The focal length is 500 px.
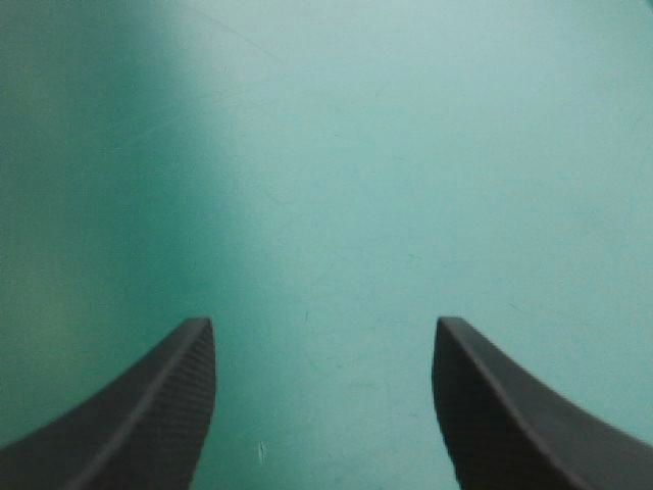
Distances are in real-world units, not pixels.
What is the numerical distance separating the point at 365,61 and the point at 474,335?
0.329 meters

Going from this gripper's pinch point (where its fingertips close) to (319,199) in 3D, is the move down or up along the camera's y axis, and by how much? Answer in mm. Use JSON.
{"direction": "up", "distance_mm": 45}

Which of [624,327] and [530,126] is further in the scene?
[530,126]

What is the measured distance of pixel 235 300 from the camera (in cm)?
28.3

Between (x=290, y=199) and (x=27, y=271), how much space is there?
159mm

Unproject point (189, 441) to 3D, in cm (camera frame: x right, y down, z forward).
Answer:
(-2.6, 4.4, 10.0)

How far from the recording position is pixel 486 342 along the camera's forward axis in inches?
4.04

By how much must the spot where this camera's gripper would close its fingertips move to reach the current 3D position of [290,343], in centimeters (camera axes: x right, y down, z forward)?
(-1.9, 3.4, 14.8)

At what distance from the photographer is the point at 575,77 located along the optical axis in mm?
384

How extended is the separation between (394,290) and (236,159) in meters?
0.141

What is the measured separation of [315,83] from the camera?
0.387 m

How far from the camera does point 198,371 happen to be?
105mm

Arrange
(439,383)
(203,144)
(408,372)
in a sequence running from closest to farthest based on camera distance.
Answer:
(439,383) < (408,372) < (203,144)

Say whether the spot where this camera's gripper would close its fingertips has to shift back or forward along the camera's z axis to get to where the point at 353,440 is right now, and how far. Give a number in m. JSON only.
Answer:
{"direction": "forward", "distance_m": 0.121}

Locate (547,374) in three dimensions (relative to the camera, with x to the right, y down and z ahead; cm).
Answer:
(11.4, 7.8, 25.8)

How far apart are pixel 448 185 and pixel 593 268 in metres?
0.096

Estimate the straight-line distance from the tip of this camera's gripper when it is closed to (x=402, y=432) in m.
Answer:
0.146

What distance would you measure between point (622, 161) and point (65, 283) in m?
0.356

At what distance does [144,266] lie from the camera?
296mm

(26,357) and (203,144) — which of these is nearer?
(26,357)

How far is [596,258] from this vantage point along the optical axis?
295 millimetres

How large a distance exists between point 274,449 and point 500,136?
248 millimetres

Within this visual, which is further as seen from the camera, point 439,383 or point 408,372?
point 408,372

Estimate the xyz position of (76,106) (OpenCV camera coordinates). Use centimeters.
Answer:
(-18.1, -8.3, 37.5)

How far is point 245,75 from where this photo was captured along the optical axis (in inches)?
15.48

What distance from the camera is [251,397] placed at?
253 mm

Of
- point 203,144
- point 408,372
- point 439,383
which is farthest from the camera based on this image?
point 203,144
